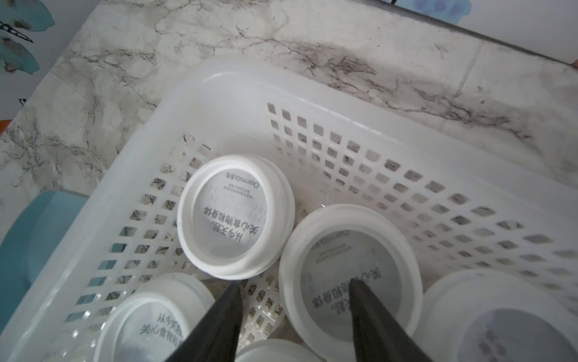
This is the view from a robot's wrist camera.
<question>camera to pixel (74, 47) distance pls
Give it in meters. Answer in JSON.</question>
<answer>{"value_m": 0.300}</answer>
<question>Does pixel (493, 329) sit beyond the 0.06 meters mark from the camera? Answer in JSON.</question>
<answer>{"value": true}</answer>
<question>Estimate the distance from the camera to pixel (423, 107). Give it in meters. Answer in JSON.</question>
<answer>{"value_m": 0.194}</answer>
<question>What's the z-distance of pixel (376, 307) from the camera (meters)? Answer in JSON.</question>
<answer>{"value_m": 0.078}</answer>
<question>Guess how far pixel (223, 235) is from the lens. Give it in meters. Answer in JSON.</question>
<answer>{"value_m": 0.108}</answer>
